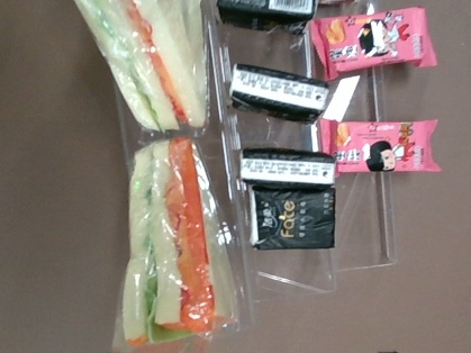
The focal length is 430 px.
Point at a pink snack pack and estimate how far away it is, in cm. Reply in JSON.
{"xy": [355, 42], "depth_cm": 40.3}
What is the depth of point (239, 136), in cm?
37.9
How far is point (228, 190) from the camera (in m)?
0.35
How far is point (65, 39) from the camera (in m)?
0.44
